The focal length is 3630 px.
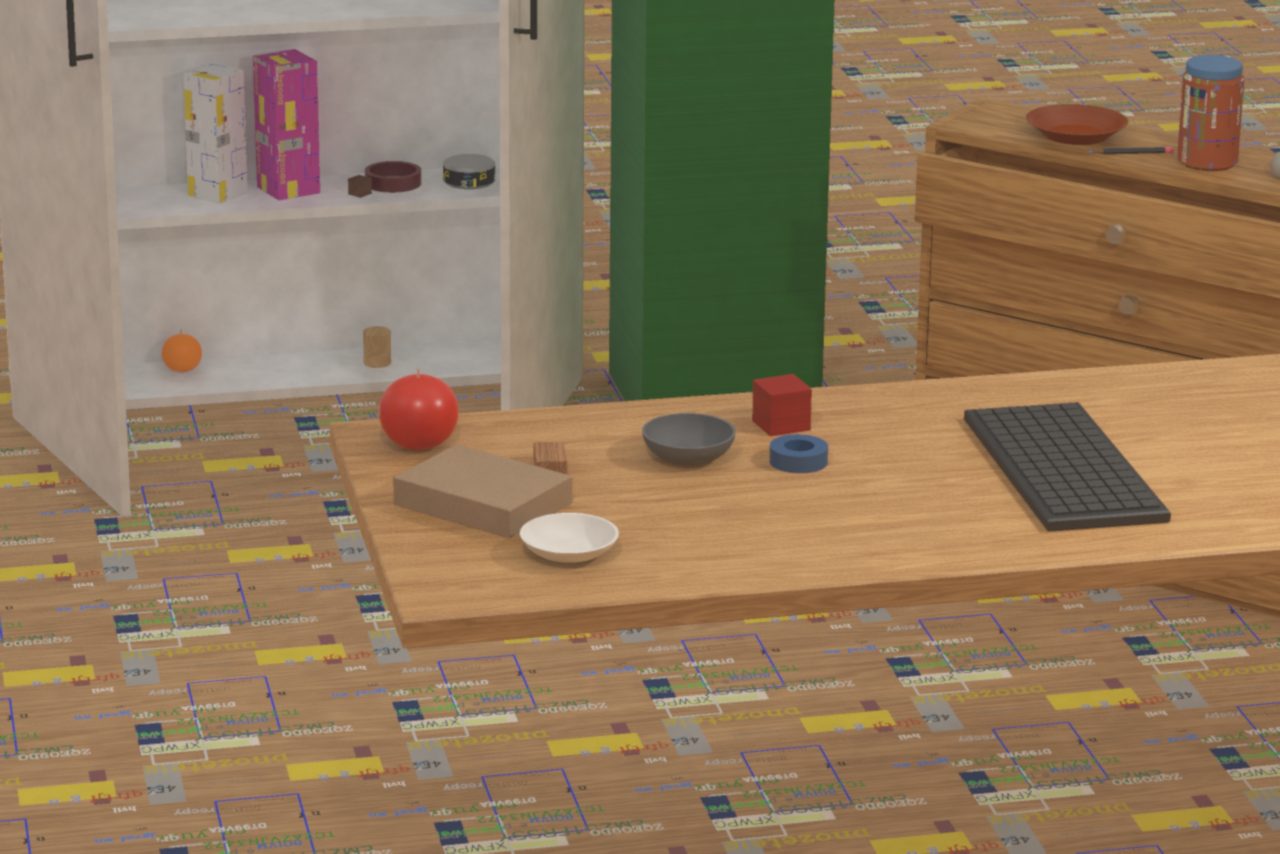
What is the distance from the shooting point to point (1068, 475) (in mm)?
3735

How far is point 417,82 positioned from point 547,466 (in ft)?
7.235

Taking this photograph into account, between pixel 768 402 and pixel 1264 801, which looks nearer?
pixel 768 402

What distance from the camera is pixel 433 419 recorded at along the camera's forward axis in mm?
3782

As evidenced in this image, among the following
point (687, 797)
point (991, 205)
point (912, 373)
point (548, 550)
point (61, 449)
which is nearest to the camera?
point (548, 550)

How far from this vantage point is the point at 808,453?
377.6cm

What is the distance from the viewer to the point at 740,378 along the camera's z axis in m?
5.730

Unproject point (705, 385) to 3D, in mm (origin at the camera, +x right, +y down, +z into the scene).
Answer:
(103, -65, 5722)

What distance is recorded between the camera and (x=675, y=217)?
5.603 metres

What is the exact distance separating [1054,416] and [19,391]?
2304 mm

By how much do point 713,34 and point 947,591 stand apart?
2.104 metres

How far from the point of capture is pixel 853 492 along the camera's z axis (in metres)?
3.731

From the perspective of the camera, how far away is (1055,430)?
3847 millimetres

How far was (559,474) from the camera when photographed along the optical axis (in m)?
3.688

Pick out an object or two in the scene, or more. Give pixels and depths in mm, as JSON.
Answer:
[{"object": "block", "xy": [782, 405], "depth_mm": 3859}]

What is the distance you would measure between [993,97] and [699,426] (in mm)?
3685

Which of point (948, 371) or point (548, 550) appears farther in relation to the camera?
point (948, 371)

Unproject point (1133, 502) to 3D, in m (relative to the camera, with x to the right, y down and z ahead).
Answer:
(0.500, 0.076, 3.672)
